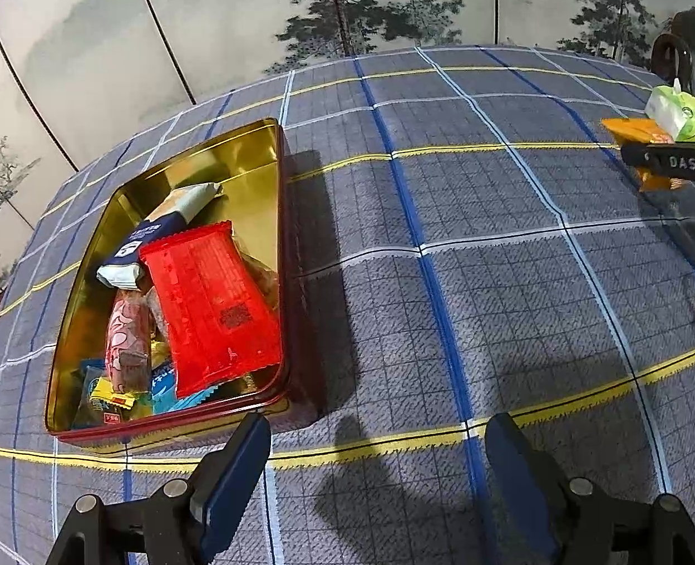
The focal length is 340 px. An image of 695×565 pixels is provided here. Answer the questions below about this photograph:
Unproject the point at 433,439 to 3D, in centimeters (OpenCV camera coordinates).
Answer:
(3.8, 7.1, 14.0)

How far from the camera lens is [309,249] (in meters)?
0.225

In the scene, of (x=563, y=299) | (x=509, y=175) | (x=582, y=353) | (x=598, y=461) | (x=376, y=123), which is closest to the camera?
(x=598, y=461)

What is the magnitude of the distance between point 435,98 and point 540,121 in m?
0.116

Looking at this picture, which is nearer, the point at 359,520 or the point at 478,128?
the point at 359,520

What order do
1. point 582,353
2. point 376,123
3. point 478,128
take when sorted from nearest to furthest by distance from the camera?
point 582,353, point 478,128, point 376,123

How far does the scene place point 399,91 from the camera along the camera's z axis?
35.7cm

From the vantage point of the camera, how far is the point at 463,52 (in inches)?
17.22

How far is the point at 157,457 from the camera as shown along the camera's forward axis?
0.532ft

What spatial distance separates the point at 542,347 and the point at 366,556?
0.134 meters

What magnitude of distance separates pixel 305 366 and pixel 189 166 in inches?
9.21

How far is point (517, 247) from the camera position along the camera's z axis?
195 mm

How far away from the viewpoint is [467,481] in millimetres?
125

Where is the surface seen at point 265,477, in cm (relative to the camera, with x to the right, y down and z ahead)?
(-4.3, 9.5, 14.7)

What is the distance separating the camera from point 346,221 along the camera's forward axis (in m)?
0.234

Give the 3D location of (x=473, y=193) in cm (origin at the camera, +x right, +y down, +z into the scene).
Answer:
(8.9, -6.6, 23.0)

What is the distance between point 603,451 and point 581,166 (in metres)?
0.231

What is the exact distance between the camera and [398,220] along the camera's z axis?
225mm

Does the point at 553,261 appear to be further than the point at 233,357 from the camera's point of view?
Yes

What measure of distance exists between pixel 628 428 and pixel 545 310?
3.19 inches

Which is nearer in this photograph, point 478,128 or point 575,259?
point 575,259

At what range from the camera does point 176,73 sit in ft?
2.657

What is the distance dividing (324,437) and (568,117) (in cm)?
37.5
